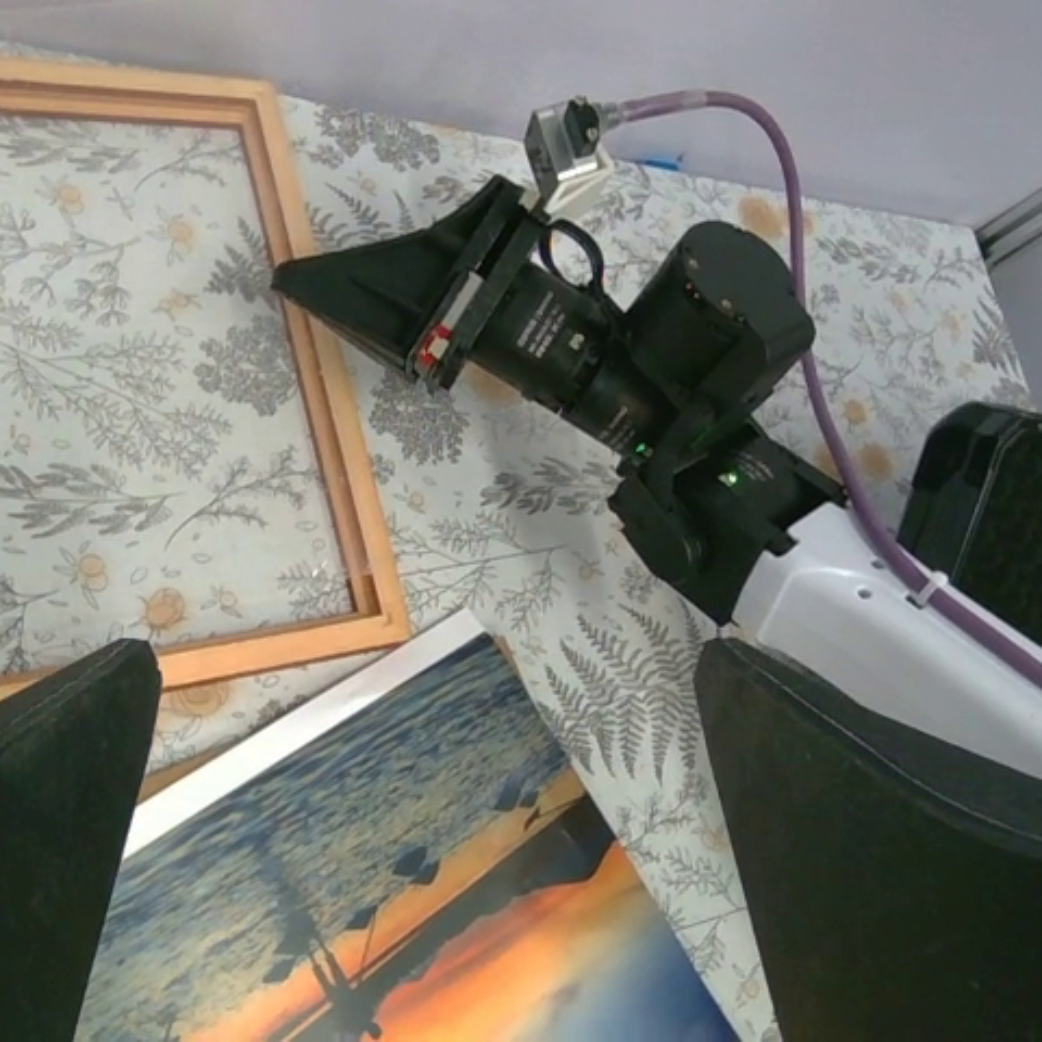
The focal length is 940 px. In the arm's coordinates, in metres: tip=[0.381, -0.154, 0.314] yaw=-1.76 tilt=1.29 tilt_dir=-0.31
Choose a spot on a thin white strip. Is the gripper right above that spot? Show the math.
Thin white strip: at (161, 812)
Going straight down, the gripper lands at: (164, 814)
Offset right in the image ≈ -0.002 m
Offset up in the image ≈ 0.000 m
Image right, in the arm's axes = (cos(yaw), sin(yaw)) = (cos(-1.76), sin(-1.76)) = (-0.188, -0.982)
Image up, in the arm's axes = (-sin(yaw), cos(yaw)) = (0.982, -0.188)
Move = offset right × image right + offset up × image up = -0.002 × (-0.188, -0.982) + 0.000 × (0.982, -0.188) = (0.000, 0.002) m
Target = tip + move = (0.381, -0.154) + (0.000, 0.002) = (0.381, -0.152) m
Length of the move = √(0.000² + 0.002²) = 0.002 m
Lined up (within 0.02 m)? 0.002 < 0.02, so yes
